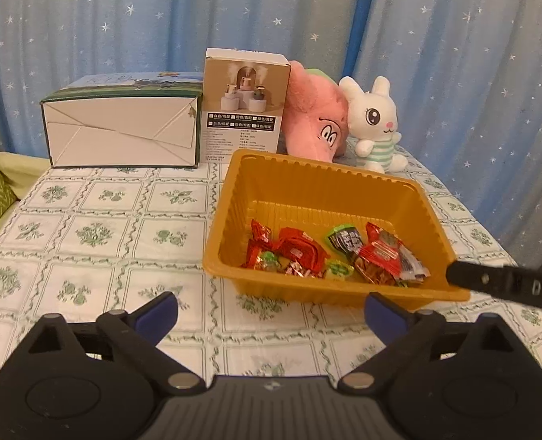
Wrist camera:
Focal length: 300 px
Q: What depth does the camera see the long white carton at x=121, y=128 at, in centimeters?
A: 40.3 cm
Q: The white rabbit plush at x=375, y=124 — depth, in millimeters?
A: 464 mm
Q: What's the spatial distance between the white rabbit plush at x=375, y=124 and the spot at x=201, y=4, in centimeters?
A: 53.0 cm
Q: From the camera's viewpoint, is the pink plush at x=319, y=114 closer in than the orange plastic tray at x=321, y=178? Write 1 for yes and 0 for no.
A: 0
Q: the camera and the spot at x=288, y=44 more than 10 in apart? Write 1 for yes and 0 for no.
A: 1
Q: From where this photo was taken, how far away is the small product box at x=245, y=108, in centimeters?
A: 44.1 cm
